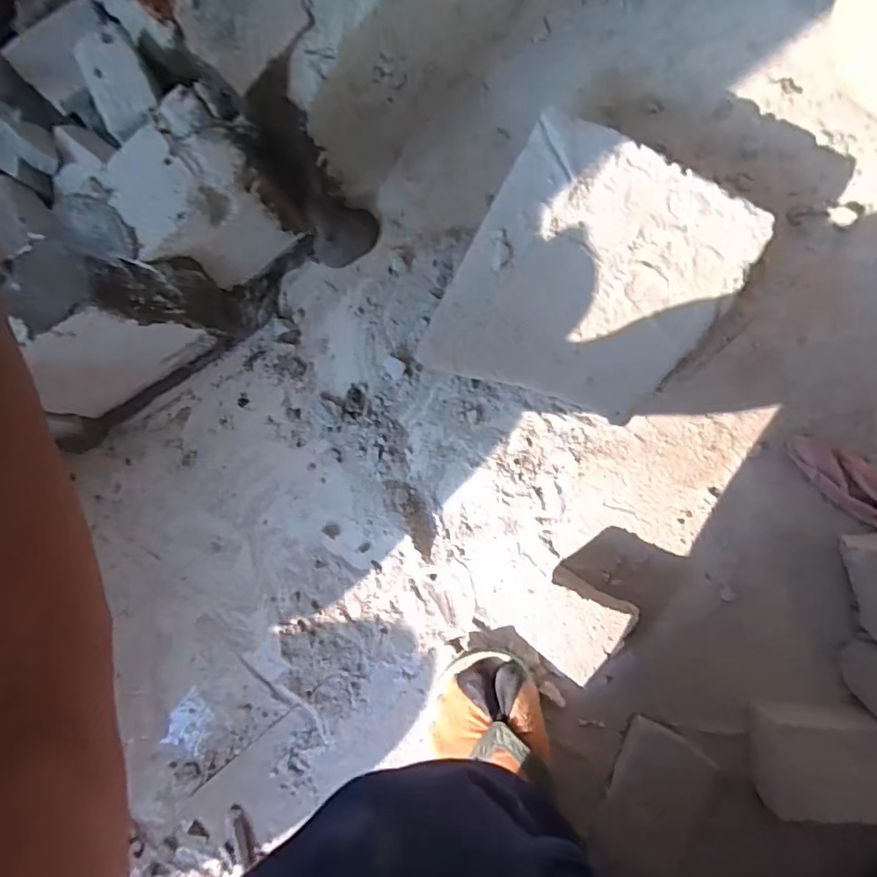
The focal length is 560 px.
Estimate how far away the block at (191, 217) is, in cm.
47.8
